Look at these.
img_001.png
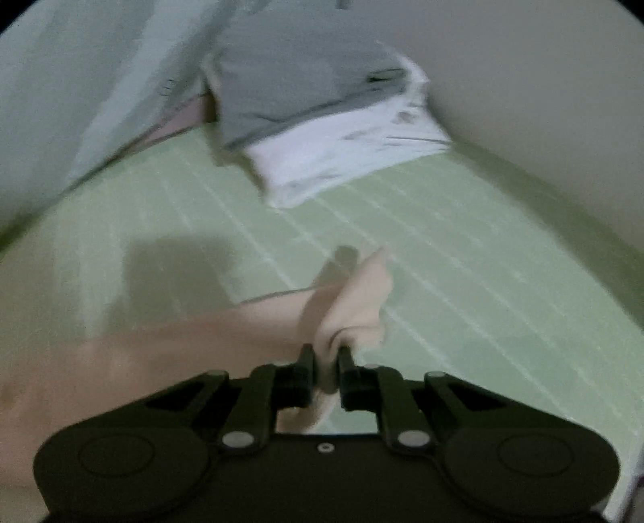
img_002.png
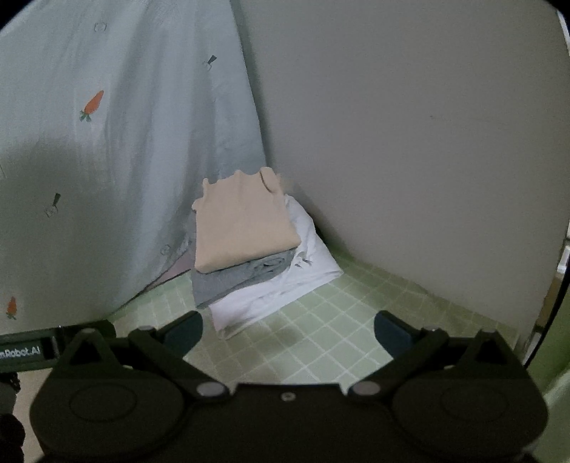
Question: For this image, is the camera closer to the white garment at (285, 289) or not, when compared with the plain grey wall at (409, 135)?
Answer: Nope

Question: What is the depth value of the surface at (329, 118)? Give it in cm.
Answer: 41.8 cm

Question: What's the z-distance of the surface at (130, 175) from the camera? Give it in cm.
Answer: 46.6 cm

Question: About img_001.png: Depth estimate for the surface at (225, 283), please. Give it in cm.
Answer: 20.5 cm

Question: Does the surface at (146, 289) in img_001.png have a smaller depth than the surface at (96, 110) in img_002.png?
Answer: Yep

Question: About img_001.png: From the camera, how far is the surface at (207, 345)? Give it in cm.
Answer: 16.5 cm

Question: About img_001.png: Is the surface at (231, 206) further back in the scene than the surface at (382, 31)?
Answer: Nope

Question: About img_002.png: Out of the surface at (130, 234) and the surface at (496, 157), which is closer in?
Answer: The surface at (496, 157)

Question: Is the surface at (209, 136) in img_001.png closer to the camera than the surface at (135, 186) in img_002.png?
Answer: Yep

